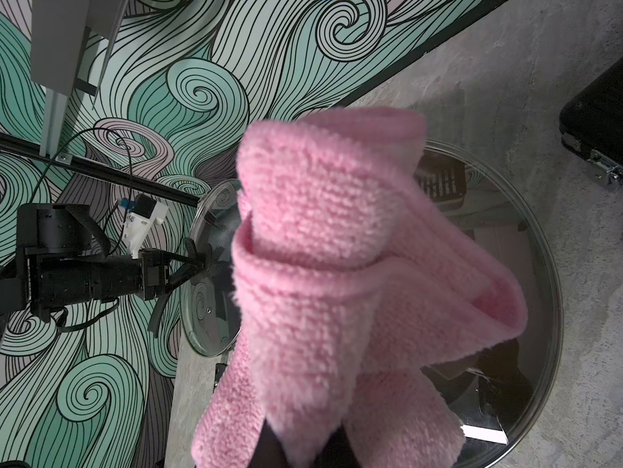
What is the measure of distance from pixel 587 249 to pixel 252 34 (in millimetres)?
494

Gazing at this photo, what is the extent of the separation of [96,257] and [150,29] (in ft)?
1.127

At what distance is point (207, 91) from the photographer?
0.517 metres

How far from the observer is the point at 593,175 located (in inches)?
10.06

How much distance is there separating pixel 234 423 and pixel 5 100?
0.807m

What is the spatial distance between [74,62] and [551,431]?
57.7 cm

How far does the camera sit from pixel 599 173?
240 mm

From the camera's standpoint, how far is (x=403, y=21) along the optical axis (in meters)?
0.402

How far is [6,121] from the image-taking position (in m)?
0.560

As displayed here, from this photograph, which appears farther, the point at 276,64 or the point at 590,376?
the point at 276,64

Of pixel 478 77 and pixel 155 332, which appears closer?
pixel 478 77

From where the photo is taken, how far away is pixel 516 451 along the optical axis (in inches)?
9.87

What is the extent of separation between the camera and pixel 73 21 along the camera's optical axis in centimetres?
23.8

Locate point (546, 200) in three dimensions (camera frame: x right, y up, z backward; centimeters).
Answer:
(23.1, 3.1, -27.3)

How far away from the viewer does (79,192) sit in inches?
26.88

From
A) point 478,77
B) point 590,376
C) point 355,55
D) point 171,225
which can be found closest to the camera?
point 590,376

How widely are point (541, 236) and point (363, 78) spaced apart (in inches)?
15.25

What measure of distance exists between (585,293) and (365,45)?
1.361ft

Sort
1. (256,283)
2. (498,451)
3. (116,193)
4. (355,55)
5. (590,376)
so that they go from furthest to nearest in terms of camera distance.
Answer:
(116,193) > (355,55) > (590,376) > (498,451) > (256,283)

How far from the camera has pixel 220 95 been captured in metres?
0.525

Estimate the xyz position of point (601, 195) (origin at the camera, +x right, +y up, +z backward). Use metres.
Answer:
(0.258, 0.032, -0.249)

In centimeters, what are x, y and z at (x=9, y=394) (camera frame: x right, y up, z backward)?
(-65.3, -32.2, -53.5)

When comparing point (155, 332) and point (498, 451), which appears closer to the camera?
point (498, 451)
